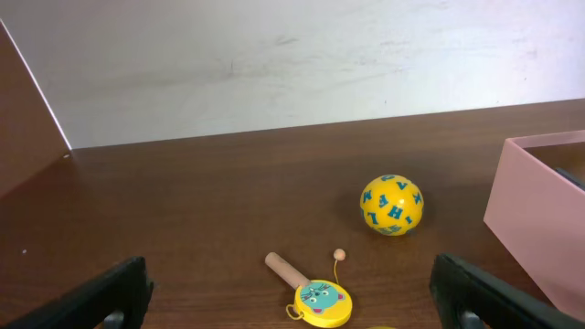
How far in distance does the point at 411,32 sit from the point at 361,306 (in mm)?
499

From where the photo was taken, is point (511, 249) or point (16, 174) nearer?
point (511, 249)

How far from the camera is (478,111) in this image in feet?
1.960

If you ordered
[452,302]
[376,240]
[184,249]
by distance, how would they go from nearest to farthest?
[452,302] < [376,240] < [184,249]

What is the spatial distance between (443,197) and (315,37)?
1.212 ft

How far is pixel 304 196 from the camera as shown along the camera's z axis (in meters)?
0.424

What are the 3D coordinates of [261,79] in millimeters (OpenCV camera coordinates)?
(-66, -173, 602)

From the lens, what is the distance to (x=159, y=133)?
2.177 feet

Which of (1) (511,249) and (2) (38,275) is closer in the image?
(1) (511,249)

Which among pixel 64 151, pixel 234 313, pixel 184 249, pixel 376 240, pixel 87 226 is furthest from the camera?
pixel 64 151

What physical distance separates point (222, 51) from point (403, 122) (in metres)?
0.386

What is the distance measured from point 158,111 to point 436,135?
1.847ft

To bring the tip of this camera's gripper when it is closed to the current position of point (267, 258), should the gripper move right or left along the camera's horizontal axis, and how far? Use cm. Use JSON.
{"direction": "left", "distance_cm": 2.8}

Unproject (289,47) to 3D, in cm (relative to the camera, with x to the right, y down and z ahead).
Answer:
(-1.0, -22.7, 57.3)

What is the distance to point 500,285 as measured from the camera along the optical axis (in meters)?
0.070

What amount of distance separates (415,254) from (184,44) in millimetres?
543

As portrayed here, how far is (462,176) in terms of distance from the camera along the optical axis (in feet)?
1.369

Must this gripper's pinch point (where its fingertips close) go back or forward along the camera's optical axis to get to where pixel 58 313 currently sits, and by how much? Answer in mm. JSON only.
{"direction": "back", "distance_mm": 35}

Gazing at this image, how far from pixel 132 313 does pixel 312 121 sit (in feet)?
1.898

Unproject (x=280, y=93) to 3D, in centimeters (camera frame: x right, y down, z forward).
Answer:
(-3.0, -14.8, 61.4)

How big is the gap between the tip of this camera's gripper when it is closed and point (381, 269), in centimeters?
23.6

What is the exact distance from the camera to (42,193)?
52.7cm

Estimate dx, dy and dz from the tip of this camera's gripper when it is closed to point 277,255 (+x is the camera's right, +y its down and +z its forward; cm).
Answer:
(-1.7, 6.4, 22.5)

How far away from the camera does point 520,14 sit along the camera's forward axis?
0.533m

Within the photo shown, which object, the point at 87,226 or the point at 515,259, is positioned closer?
the point at 515,259

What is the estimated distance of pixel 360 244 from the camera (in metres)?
0.334

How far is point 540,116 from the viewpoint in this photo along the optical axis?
54.8cm
